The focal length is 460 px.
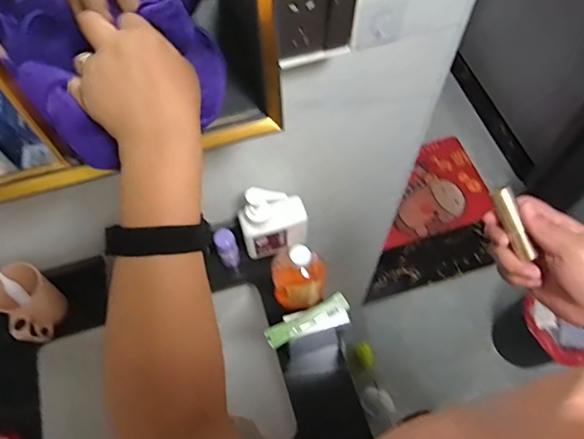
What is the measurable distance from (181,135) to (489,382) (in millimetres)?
1634

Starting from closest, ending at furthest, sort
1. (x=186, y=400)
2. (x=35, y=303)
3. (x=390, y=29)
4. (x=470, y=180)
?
(x=186, y=400) → (x=390, y=29) → (x=35, y=303) → (x=470, y=180)

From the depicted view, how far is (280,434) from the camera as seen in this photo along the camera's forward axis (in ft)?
2.639

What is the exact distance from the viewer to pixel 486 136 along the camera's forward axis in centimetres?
207.0

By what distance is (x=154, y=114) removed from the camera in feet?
1.134

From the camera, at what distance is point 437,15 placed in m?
0.581

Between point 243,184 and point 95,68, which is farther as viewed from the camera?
point 243,184

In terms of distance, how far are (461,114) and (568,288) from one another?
184.3 cm

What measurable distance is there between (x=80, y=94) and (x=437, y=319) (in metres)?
1.548

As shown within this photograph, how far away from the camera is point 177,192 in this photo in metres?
0.338

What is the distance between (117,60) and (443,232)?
1.627 meters

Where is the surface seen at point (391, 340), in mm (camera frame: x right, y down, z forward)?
(357, 433, 1633)

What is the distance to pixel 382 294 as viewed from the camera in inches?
65.68

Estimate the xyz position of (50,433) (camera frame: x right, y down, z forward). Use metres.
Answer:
(-0.389, 0.346, 0.731)

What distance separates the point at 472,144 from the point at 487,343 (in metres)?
0.934

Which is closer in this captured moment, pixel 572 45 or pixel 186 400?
pixel 186 400

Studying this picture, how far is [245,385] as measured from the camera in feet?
2.749

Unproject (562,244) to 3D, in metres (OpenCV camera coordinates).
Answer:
(0.243, 0.022, 0.412)

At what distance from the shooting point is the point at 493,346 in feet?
5.340

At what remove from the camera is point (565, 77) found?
1.908 metres

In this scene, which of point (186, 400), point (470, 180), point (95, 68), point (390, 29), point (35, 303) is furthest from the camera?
point (470, 180)

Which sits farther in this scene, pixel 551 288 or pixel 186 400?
pixel 551 288
